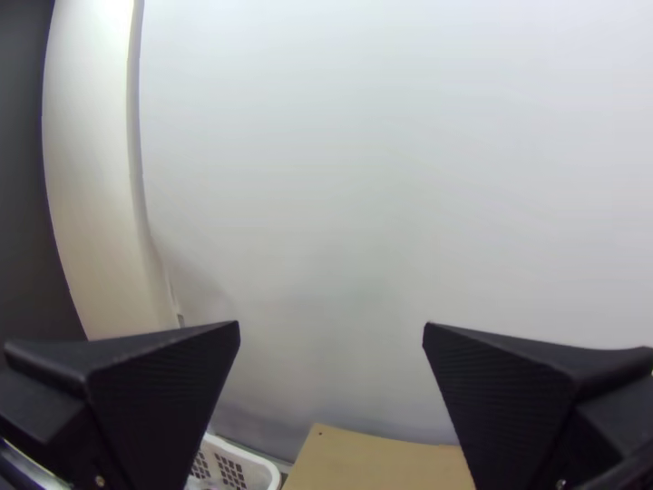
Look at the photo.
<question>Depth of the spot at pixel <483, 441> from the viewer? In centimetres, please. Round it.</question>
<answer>6 centimetres</answer>
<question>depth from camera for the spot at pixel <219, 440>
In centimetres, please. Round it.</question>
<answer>58 centimetres</answer>
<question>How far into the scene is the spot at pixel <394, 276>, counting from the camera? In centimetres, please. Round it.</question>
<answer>53 centimetres</answer>
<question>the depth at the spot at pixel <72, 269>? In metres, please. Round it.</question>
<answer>0.83 metres</answer>
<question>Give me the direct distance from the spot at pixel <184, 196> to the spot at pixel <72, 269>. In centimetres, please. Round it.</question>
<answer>66 centimetres</answer>
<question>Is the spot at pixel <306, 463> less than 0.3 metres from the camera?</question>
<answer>no</answer>
